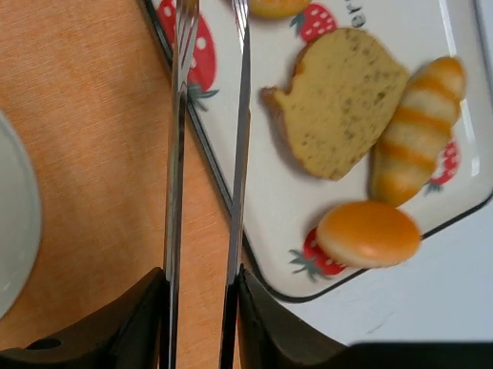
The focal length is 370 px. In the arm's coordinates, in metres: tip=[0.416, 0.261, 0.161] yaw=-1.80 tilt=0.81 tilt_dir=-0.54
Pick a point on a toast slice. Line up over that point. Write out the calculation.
Toast slice: pixel (345, 100)
Going straight down, the gripper lands at: (154, 234)
Gap right in the image: about 0.143 m
Gap up in the image: about 0.101 m
Image right, in the arm's axes = (cos(yaw), sin(yaw)) = (cos(-1.80), sin(-1.80)) = (-0.227, -0.974)
Image up, in the arm's axes = (-sin(yaw), cos(yaw)) = (0.974, -0.227)
Move = gap right * image right + gap up * image up = 0.143 * (-0.227, -0.974) + 0.101 * (0.974, -0.227) = (0.066, -0.162) m
Goal = tip + move = (0.416, 0.261) + (0.066, -0.162) = (0.482, 0.099) m
Distance to move = sqrt(0.066^2 + (-0.162)^2) = 0.175 m
Lined up before moving (within 0.02 m)? 0.175 >= 0.02, so no
